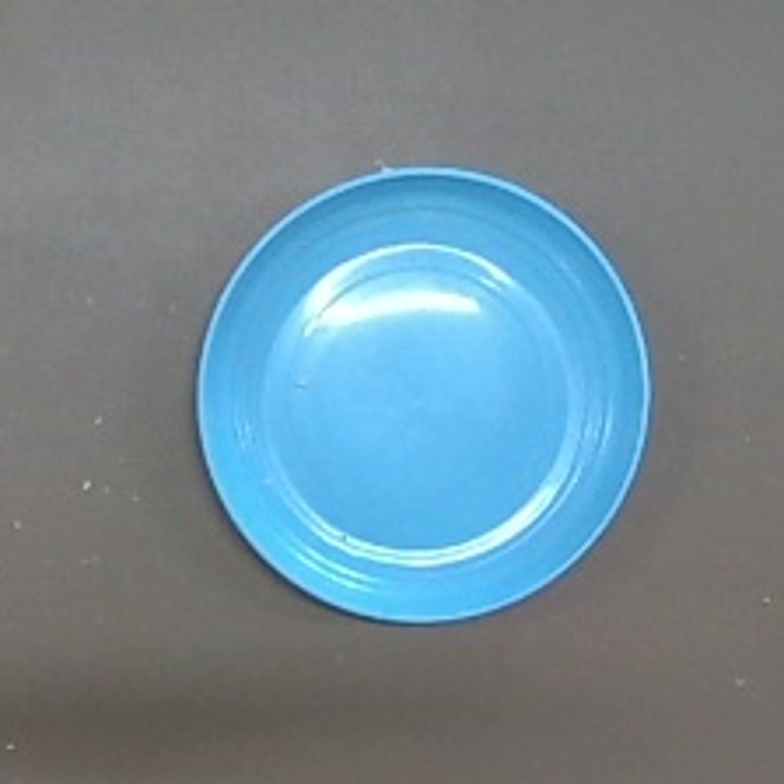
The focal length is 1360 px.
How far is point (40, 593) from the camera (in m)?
0.63
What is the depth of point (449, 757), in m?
0.64
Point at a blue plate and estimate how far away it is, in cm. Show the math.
Location: (421, 365)
Edge pixels: (262, 556), (584, 234)
Apparent span = √((584 − 262)² + (556 − 234)²) = 455 px
True span ≈ 19.8 cm
Depth = focal length × true span ÷ apparent span = 1360 × 19.8 ÷ 455 = 59.2 cm
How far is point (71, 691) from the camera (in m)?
0.64
